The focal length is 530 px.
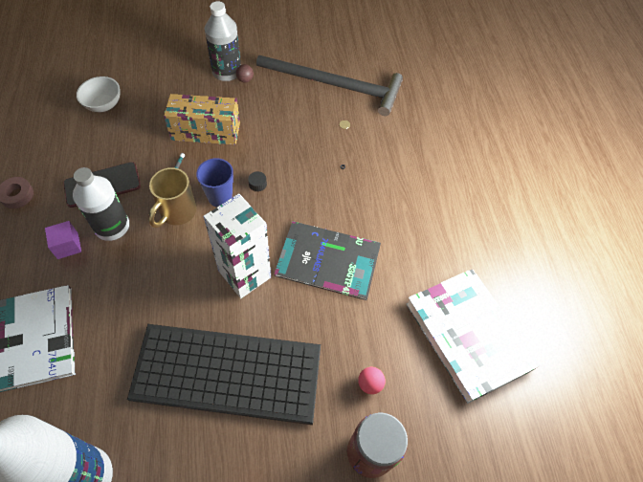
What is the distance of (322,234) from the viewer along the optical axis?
3.292 ft

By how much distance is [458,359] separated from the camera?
0.876 m

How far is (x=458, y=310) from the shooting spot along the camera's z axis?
919 mm

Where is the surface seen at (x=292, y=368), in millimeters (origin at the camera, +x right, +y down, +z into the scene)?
(-48, 209, 865)

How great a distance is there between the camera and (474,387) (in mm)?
854

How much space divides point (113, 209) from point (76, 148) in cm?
26.4

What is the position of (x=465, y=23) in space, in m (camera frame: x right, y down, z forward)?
(0.354, -0.538, 1.334)

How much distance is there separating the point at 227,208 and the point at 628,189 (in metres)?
0.809

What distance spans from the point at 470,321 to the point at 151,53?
37.18 inches

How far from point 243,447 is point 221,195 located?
449 mm

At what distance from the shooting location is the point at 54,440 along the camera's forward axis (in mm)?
597

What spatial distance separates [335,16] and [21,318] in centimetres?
99.8

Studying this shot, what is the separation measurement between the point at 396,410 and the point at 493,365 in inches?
6.77

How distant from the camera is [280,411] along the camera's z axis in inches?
32.69

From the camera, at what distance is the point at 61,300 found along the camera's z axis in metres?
0.907

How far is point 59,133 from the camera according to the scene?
1112mm

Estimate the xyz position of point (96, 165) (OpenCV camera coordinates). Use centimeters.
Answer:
(-47.0, -15.7, 107.3)

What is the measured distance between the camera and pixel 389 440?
0.707 meters
